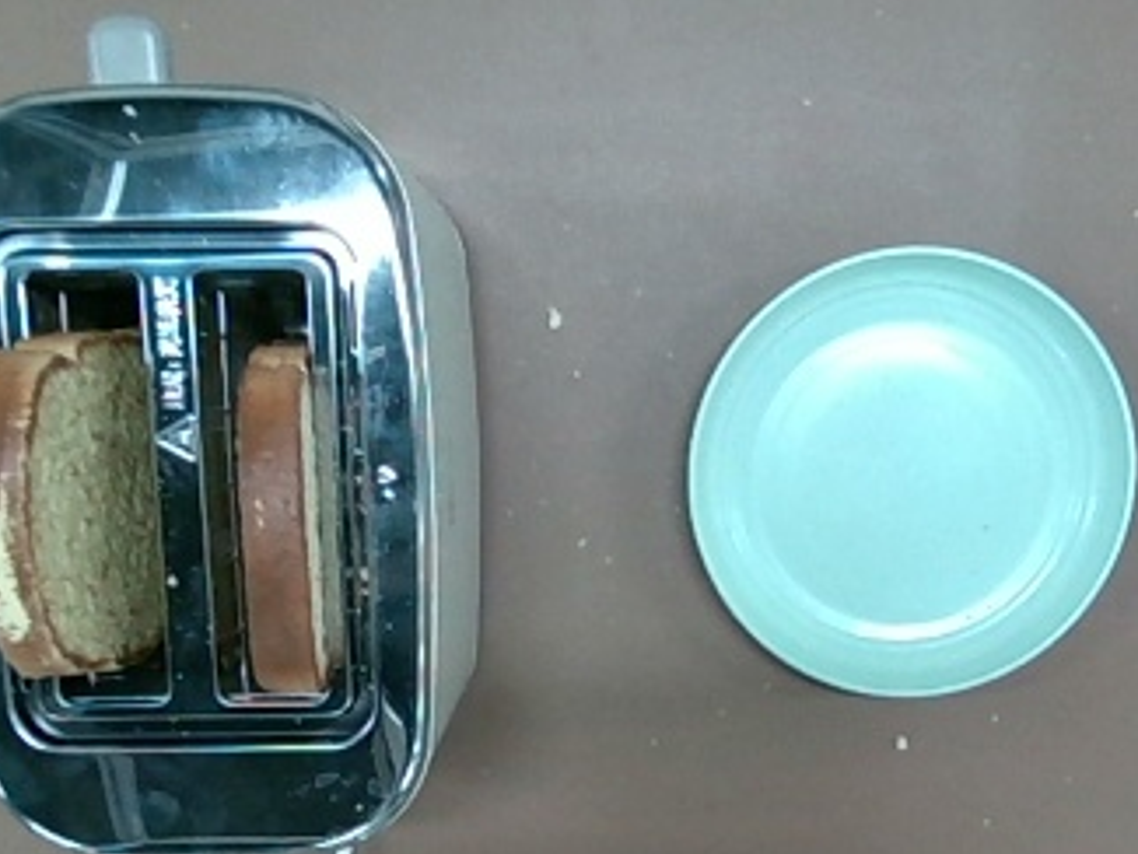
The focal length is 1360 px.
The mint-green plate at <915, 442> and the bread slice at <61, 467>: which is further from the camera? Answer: The mint-green plate.
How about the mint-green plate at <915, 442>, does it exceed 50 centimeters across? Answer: Nope.
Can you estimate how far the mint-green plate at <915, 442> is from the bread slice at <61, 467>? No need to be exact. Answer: About 0.36 meters.
